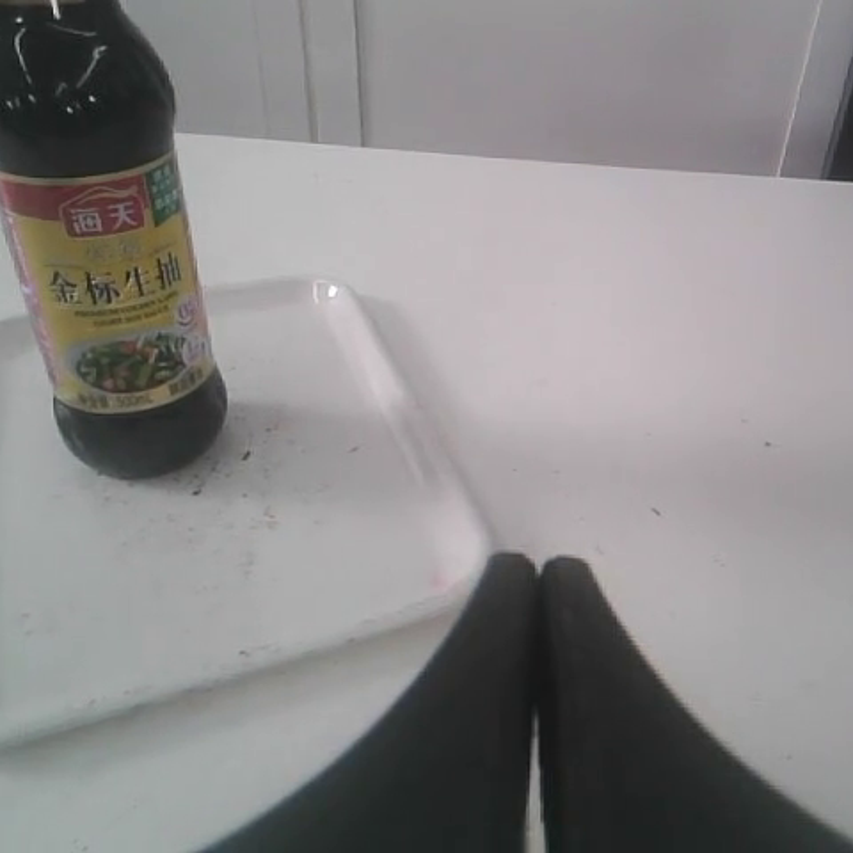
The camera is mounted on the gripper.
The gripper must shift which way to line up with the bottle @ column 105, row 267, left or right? left
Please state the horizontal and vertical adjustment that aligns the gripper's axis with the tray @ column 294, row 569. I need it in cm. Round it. left: 9 centimetres, down: 11 centimetres
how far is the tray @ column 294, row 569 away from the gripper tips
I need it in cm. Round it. ~24 centimetres
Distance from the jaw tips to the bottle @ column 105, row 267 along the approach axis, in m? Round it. ~0.21 metres
